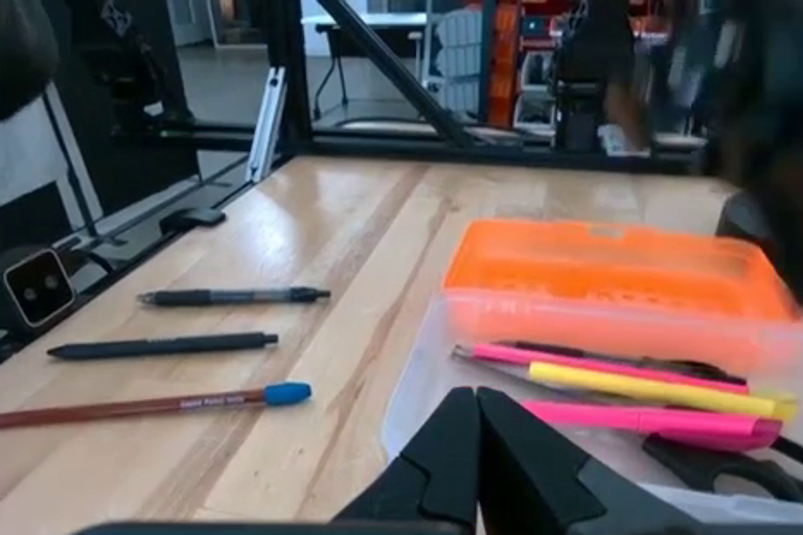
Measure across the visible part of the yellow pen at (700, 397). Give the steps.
Real size ≈ 12.7 cm
Edge pixels: (528, 372), (795, 411)
Size in pixels = sqrt((795 - 528)^2 + (411 - 372)^2) = 270 px
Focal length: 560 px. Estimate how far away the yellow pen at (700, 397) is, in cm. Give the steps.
Distance from the camera = focal length * real size / size in pixels = 560 * 12.7 / 270 = 26.3 cm
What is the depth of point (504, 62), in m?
2.233
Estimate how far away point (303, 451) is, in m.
0.277
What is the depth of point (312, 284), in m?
0.422
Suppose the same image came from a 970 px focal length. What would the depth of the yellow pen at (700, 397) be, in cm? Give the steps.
Distance from the camera = focal length * real size / size in pixels = 970 * 12.7 / 270 = 45.6 cm
